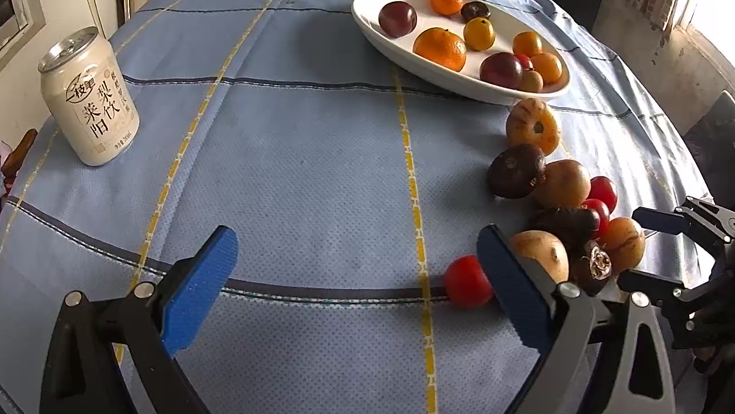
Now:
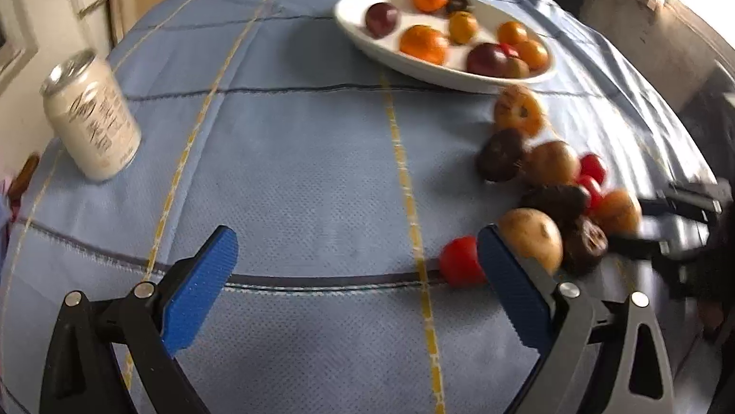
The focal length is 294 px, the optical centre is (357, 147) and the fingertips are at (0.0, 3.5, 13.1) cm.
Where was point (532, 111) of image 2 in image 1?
[548, 127]
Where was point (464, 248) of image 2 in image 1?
[470, 267]
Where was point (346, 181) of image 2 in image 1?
[352, 187]
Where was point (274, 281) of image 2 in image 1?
[271, 289]
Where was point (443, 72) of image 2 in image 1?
[459, 79]
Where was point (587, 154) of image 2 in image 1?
[597, 176]
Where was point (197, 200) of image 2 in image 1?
[194, 195]
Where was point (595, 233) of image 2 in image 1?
[600, 257]
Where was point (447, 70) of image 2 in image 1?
[463, 77]
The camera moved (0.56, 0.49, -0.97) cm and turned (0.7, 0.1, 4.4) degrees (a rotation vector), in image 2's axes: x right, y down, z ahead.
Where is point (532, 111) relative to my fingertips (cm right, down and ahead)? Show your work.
In image 1: (548, 127)
Lens distortion: too large to triangulate
Estimated depth ~ 19.9 cm
Right of the camera ~ 13.7 cm
Down from the camera ~ -2.8 cm
From the fingertips = (right, down, depth) - fingertips = (13.7, -2.8, 19.9) - (0.0, 3.5, 13.1) = (13.7, -6.3, 6.8) cm
Between the fingers? no
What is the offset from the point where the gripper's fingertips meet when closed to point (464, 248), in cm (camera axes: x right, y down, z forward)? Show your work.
In image 1: (470, 267)
Lens distortion: too large to triangulate
Estimated depth ~ 13.4 cm
Right of the camera ~ 5.4 cm
Down from the camera ~ 5.1 cm
From the fingertips = (right, down, depth) - fingertips = (5.4, 5.1, 13.4) - (0.0, 3.5, 13.1) = (5.4, 1.6, 0.3) cm
Between the fingers? no
